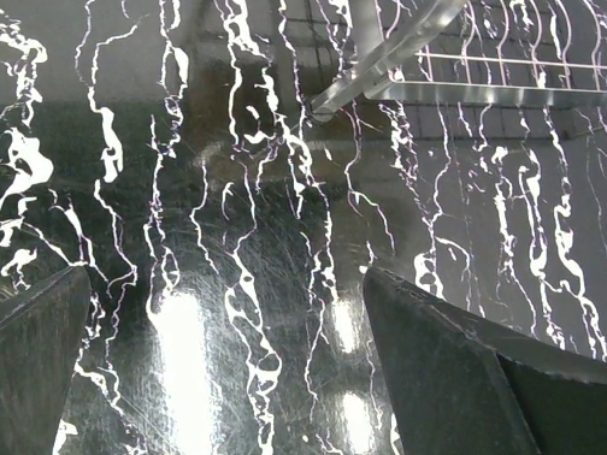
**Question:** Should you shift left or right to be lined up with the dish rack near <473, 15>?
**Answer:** right

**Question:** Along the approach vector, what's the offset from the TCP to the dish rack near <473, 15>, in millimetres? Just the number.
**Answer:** 369

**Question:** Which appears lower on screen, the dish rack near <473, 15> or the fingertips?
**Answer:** the fingertips

